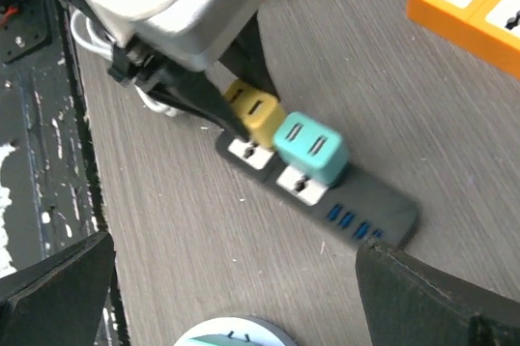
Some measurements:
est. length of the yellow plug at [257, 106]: 4.4 cm
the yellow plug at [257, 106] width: 2.6 cm
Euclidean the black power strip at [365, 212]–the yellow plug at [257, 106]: 10.5 cm
